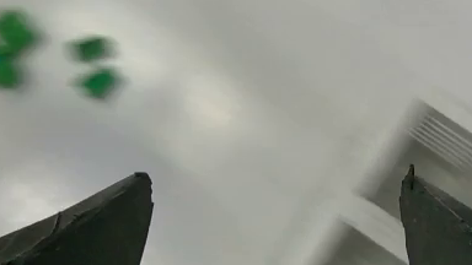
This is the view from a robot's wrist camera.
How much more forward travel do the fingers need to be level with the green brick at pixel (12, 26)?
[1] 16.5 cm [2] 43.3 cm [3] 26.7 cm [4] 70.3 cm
3
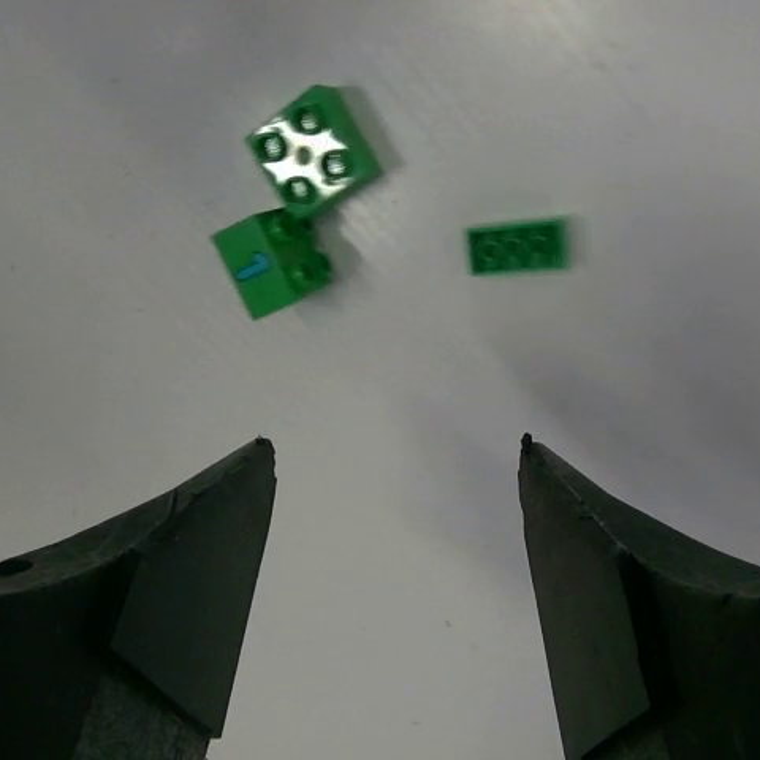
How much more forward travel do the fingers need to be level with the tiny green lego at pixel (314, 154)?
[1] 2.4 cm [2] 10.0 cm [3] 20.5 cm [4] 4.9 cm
2
